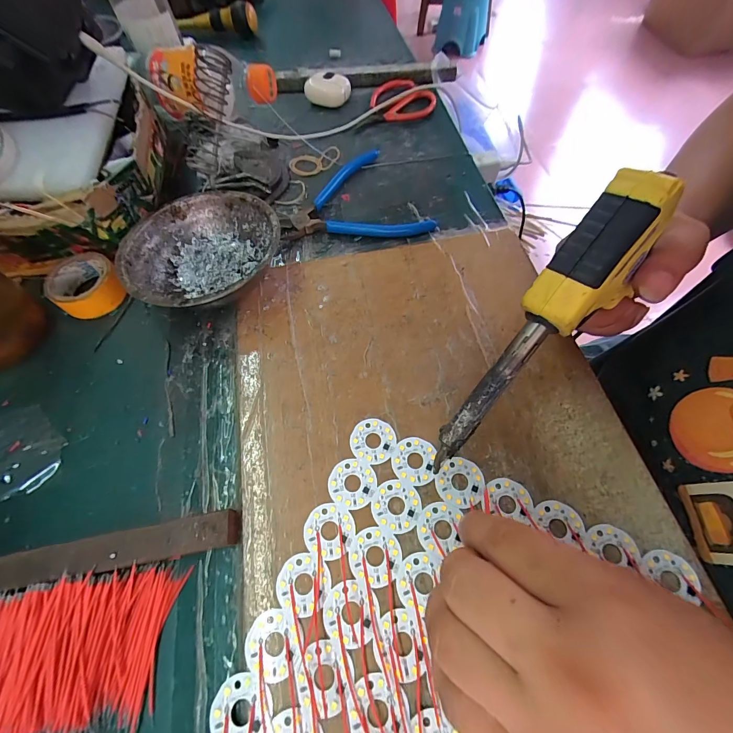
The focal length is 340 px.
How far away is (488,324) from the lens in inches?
10.93

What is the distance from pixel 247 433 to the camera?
241mm

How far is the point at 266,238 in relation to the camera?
0.984 ft

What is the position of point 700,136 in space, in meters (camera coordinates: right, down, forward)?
(0.296, -0.203, 0.304)

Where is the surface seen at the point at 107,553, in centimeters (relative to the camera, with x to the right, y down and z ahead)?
(-14.9, 10.8, 19.8)

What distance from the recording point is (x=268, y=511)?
21.6cm

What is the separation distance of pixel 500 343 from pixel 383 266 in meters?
0.12

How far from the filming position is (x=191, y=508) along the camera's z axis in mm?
222

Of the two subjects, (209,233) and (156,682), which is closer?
(156,682)

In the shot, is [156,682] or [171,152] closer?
[156,682]

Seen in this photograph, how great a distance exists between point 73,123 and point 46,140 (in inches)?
1.04

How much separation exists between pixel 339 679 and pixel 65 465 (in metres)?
0.22

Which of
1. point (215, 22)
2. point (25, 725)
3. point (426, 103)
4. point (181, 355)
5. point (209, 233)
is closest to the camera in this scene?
point (25, 725)

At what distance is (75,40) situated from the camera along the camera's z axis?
0.27m

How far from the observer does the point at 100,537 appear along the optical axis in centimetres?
20.2

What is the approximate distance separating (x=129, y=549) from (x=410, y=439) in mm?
180

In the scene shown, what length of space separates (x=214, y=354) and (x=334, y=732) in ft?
0.79

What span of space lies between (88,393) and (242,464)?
0.459 feet

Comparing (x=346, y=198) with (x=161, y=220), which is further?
(x=346, y=198)

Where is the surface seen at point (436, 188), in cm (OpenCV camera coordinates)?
(7.4, -18.8, 36.2)

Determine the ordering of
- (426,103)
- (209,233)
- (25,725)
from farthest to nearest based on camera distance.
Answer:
(426,103), (209,233), (25,725)

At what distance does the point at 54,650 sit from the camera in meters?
0.17

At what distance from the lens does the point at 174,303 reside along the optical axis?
0.24 meters
